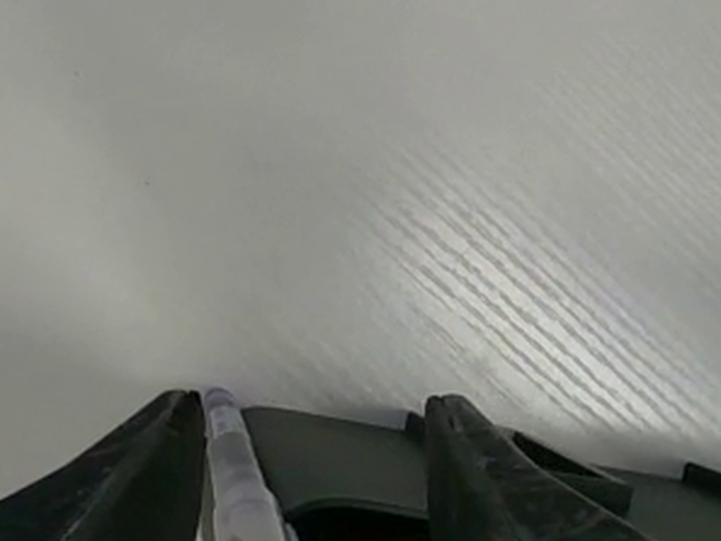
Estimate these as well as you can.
Estimate the distance that separates the point at [285, 319] and the point at [348, 321]. Give it in inches. Reply in plain English.
Roughly 0.7 inches.

Estimate the distance that separates the point at [69, 120] and the point at [377, 265]. Give it in inches. Reply in plain English.
Roughly 3.5 inches.

Estimate the distance that separates the point at [525, 100] and the point at [66, 425]. Give it in inches. Reply in plain English.
Roughly 6.1 inches.

please estimate depth for the point at [348, 321]
Give it in inches. Reply in plain English.
Depth: 10.3 inches.

Given 20 inches, is the point at [525, 100] nearer the camera than that?
Yes.

depth from camera for the point at [285, 319]
Give it in inches. Reply in plain English.
It's roughly 10.1 inches from the lens.

please estimate depth for the point at [377, 265]
Give it in inches. Reply in plain English.
I'd estimate 10.4 inches.

